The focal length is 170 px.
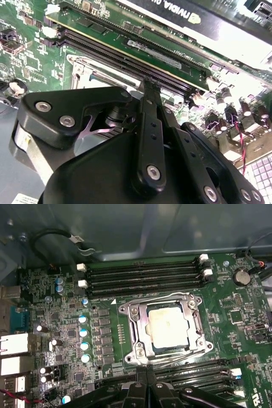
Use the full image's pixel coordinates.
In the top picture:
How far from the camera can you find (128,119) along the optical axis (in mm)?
107

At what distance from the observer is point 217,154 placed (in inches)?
3.89

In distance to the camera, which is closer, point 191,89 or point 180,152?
point 180,152

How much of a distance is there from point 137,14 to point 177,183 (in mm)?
75

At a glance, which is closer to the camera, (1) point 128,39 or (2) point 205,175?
(2) point 205,175

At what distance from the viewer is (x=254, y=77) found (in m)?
0.075

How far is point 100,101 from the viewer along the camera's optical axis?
0.095m

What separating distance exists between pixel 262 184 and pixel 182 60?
132 mm

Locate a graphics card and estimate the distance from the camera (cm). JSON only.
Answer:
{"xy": [191, 17], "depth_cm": 6.7}

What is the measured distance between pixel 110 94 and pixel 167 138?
0.143ft

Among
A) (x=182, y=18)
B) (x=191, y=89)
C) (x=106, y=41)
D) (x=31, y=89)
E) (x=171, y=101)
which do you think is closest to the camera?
(x=182, y=18)

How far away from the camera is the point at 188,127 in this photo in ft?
0.385

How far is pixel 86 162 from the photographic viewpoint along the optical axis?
0.062 m

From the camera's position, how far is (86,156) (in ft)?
0.211

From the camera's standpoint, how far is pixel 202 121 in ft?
0.638

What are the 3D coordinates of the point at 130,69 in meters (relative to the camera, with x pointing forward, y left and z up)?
(0.165, 0.004, 0.031)

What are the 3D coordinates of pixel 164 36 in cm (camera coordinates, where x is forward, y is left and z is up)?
(13.2, -2.3, 5.0)

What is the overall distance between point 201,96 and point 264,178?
0.303ft
